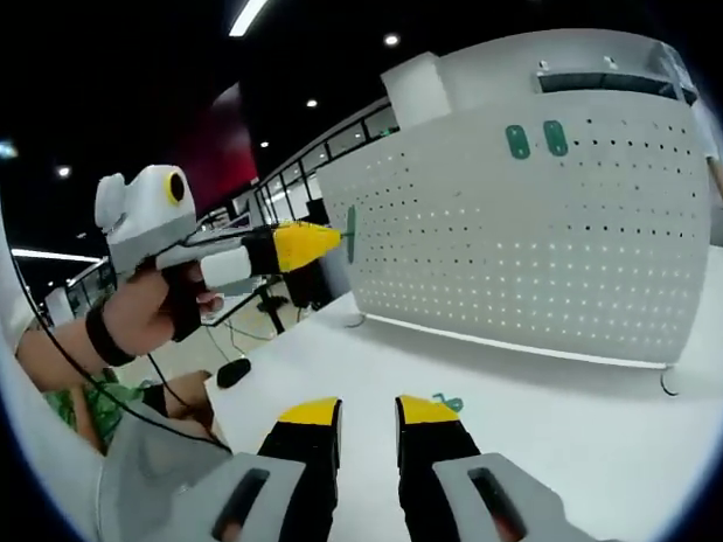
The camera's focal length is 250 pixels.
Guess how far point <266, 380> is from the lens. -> 45.8 centimetres.
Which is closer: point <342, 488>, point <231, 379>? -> Point <342, 488>.
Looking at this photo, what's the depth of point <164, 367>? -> 222.3 centimetres.
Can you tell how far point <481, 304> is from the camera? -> 36.2 centimetres.
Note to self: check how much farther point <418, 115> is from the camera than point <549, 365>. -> 202.7 centimetres.
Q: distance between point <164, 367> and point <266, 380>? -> 308.7 centimetres.
